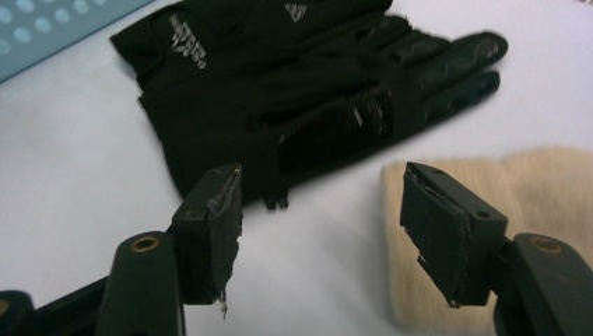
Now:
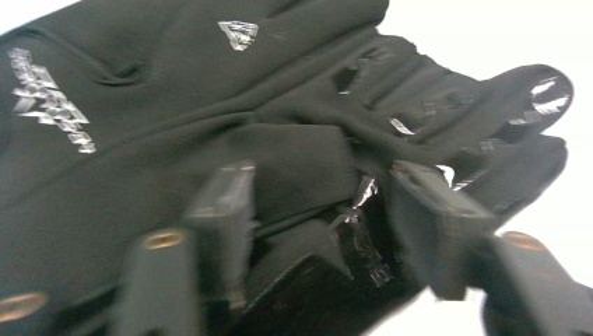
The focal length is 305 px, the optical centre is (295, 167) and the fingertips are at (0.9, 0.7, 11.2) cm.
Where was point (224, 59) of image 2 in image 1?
[287, 24]
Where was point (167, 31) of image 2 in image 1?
[254, 8]
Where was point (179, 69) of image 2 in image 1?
[260, 28]
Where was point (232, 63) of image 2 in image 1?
[292, 27]
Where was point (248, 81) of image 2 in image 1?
[301, 37]
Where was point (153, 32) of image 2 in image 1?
[246, 8]
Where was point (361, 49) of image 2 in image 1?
[372, 22]
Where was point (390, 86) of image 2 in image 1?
[390, 40]
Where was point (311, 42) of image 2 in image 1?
[340, 17]
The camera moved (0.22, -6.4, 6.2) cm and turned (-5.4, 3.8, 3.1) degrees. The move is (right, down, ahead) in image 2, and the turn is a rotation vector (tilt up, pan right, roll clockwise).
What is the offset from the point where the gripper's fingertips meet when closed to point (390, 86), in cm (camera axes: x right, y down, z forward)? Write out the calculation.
Match in image 1: (390, 40)
Lens distortion: small
Without the rotation = (390, 40) rotated by (5.4, -3.8, -3.1) degrees = (364, 3)
Parallax in y = 3 - 86 = -83 px
Pixels from centre = 3 - 167 = -164 px
Depth = (focal length * move down - pixels from centre * move ahead) / parallax = (305 * (-6.4) - (-164) * 6.2) / (-83) = (-1952 - (-1016.8)) / (-83) = -935.2 / (-83) = 11.3 cm
Right of the camera = (x - centre x) * depth / focal length = (390 - 295) * 11.3 / 305 = 3.5 cm
Down from the camera = (y - centre y) * depth / focal length = (86 - 167) * 11.3 / 305 = -3.0 cm
Offset = (right, down, depth) - fingertips = (3.5, -3.0, 11.3) - (0.9, 0.7, 11.2) = (2.6, -3.7, 0.1) cm
Between the fingers? no
